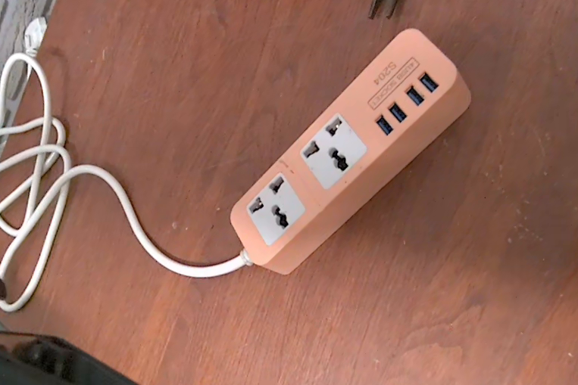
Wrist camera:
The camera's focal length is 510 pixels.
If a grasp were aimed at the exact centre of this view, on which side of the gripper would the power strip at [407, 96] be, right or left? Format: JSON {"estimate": "right"}
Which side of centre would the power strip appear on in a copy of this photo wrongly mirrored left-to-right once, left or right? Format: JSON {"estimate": "left"}
